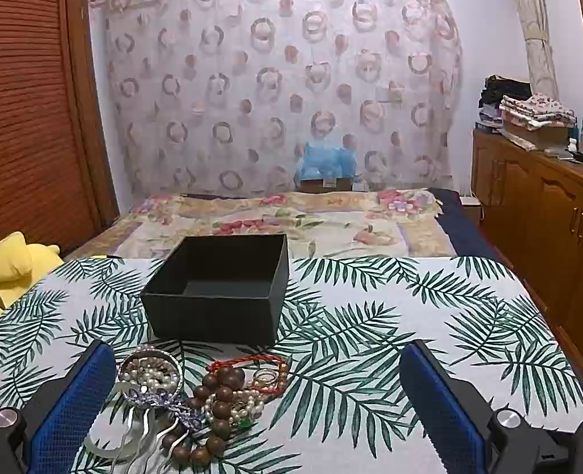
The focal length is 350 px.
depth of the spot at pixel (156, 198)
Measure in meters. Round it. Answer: About 1.55 meters
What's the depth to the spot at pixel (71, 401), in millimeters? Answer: About 72 millimeters
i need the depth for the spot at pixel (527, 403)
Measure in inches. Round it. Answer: About 9 inches
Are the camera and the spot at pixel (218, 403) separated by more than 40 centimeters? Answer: No
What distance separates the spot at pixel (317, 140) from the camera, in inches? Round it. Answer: About 84 inches
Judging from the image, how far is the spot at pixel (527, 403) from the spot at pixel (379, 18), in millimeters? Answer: About 2151 millimeters
